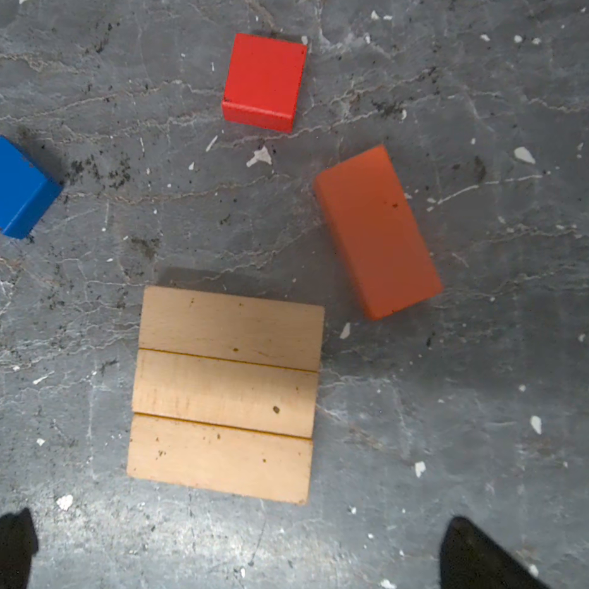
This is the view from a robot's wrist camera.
Query: Which side of the blue cube near (9, 185), left or right in the camera view, faces away from the dark orange bar?
Result: left
Query: If the hand sits mid-frame, which side of it, left or right, has less room to spare because of the blue cube near (9, 185)?
Result: left
Query: If the image were flipped left-to-right, on which side of the red cube near (263, 81) would the dark orange bar be, left or right?
Result: left
